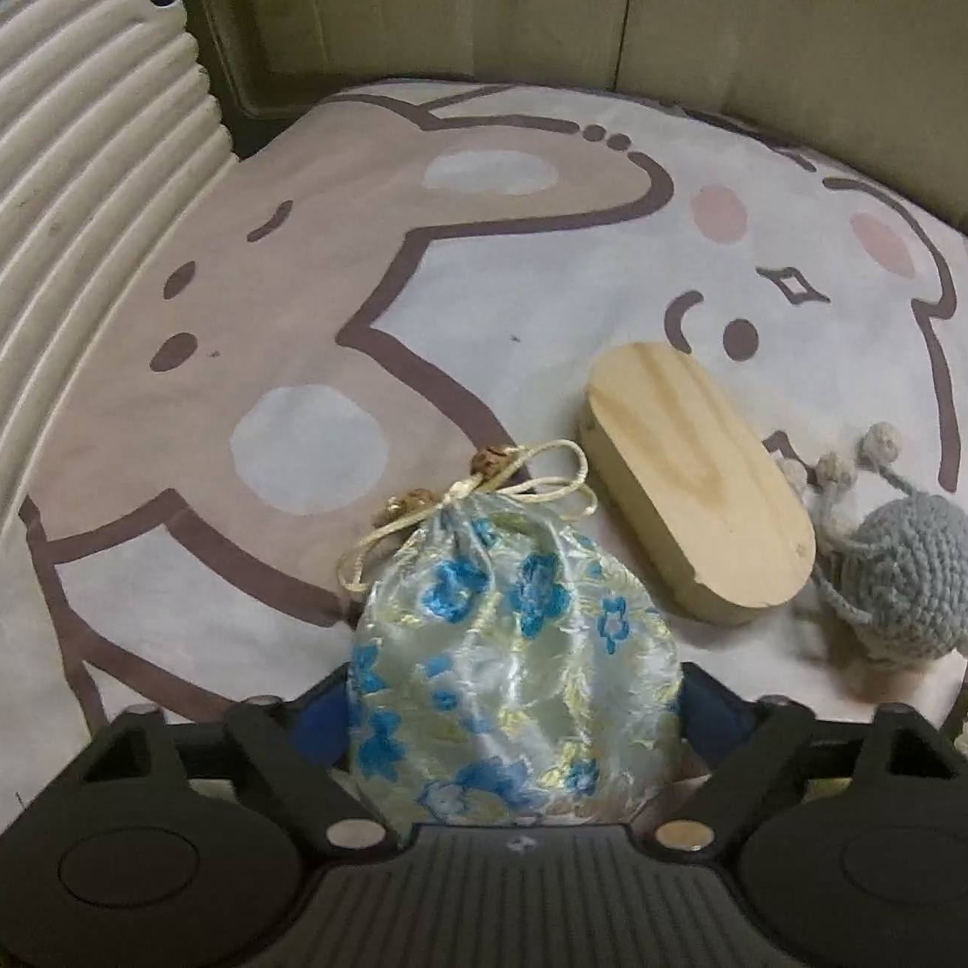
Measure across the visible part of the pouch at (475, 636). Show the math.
Real span ≈ 6.9 cm
Edge pixels: (353, 642), (668, 627)
Apparent span = √((668 - 353)² + (642 - 627)²) = 315 px
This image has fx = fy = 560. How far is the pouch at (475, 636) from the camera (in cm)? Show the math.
Distance from the camera = focal length × real span / apparent span = 560 × 6.9 / 315 = 12.3 cm
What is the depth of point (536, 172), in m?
0.233
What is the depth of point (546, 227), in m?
0.220
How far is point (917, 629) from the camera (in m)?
0.129
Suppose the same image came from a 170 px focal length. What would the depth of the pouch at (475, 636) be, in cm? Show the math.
Distance from the camera = focal length × real span / apparent span = 170 × 6.9 / 315 = 3.7 cm
